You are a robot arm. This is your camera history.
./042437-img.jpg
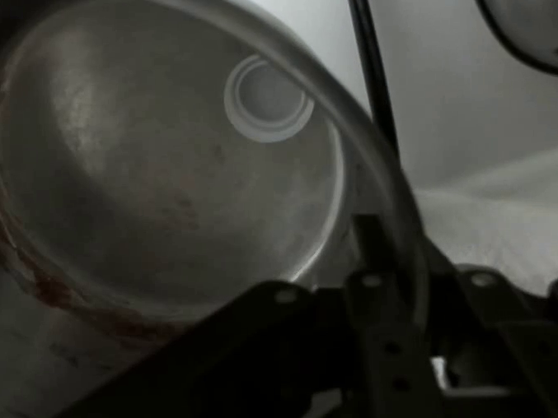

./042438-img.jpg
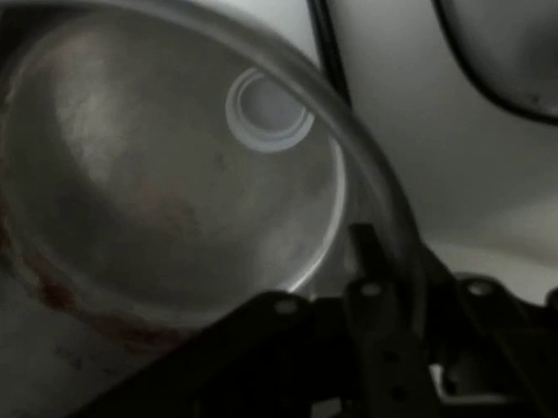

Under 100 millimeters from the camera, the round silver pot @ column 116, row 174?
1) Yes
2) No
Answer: 2) No
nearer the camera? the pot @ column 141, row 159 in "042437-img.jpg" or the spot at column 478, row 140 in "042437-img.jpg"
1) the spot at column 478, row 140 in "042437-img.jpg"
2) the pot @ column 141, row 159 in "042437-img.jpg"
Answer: 2) the pot @ column 141, row 159 in "042437-img.jpg"
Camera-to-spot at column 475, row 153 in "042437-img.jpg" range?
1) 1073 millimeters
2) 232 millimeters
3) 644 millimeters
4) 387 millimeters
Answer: 2) 232 millimeters
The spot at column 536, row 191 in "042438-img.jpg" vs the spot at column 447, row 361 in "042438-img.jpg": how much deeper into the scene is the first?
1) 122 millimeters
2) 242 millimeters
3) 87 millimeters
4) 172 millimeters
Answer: 3) 87 millimeters
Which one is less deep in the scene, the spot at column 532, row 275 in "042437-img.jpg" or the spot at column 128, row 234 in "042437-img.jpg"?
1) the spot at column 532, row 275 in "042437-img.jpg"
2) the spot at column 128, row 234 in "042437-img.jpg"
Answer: 2) the spot at column 128, row 234 in "042437-img.jpg"
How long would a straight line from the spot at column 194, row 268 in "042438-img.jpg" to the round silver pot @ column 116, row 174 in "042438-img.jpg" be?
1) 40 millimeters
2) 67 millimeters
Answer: 1) 40 millimeters
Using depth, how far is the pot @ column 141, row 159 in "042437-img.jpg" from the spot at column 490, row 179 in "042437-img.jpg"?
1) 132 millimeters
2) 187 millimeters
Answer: 1) 132 millimeters
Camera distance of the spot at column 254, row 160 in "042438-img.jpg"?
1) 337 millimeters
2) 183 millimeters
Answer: 2) 183 millimeters
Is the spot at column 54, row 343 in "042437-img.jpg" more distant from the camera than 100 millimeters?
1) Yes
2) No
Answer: 1) Yes
